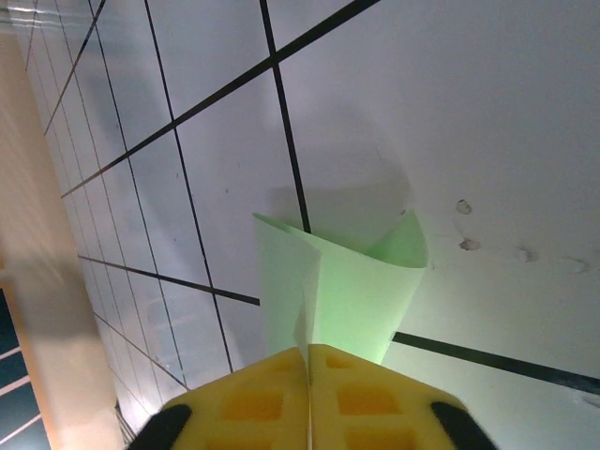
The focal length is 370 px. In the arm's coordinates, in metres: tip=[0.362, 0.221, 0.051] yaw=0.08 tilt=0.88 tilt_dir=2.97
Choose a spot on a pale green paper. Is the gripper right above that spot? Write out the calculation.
Pale green paper: at (330, 294)
Where the gripper would land: (400, 315)
Error right in the picture ≈ -0.029 m
Error up in the picture ≈ -0.002 m
Picture right, in the arm's axes = (cos(yaw), sin(yaw)) = (cos(0.08), sin(0.08)) = (0.997, 0.080)
Picture up, in the arm's axes = (-sin(yaw), cos(yaw)) = (-0.080, 0.997)
Move = error right * picture right + error up * picture up = -0.029 * (0.997, 0.080) + (-0.002) * (-0.080, 0.997) = (-0.029, -0.004) m
New position = tip + move = (0.362, 0.221) + (-0.029, -0.004) = (0.333, 0.217) m
Distance to move = sqrt((-0.029)^2 + (-0.004)^2) = 0.029 m
Lined up (within 0.02 m)? 0.029 >= 0.02, so no
